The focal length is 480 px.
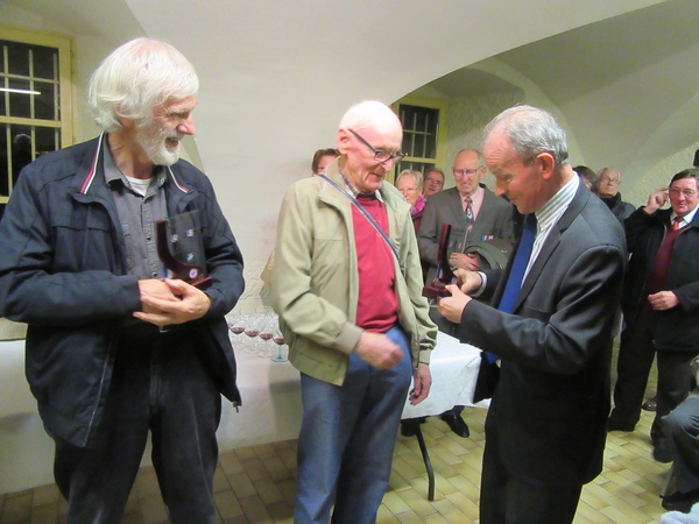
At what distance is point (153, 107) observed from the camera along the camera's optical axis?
1167 mm

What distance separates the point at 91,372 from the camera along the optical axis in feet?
3.70

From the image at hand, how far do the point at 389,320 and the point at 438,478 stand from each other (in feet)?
4.58

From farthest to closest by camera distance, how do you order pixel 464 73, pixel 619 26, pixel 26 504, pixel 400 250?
pixel 464 73 → pixel 619 26 → pixel 26 504 → pixel 400 250

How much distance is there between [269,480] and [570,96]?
5.19 metres

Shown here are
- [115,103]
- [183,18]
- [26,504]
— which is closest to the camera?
[115,103]

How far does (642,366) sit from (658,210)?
1.09m

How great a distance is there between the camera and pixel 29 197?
44.0 inches

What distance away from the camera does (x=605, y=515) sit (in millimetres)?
2330

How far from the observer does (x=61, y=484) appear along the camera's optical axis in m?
1.28

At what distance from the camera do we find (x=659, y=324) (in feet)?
9.64

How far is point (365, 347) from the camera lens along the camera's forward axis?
4.61 feet

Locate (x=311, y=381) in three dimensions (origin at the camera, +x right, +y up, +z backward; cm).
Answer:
(-12, -38, -152)

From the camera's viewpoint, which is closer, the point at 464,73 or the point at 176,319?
the point at 176,319

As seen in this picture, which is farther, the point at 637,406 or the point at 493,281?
the point at 637,406

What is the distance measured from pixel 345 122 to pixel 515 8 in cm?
232

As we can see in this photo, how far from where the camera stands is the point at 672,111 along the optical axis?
4.89m

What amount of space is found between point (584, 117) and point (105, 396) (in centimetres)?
587

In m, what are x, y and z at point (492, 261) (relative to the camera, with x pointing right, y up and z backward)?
(0.56, 0.00, -1.88)

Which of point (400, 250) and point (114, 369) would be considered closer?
point (114, 369)

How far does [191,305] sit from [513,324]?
812 mm

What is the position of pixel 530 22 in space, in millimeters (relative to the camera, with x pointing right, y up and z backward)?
(1254, 1657, -3305)

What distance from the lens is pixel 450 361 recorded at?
2115 mm
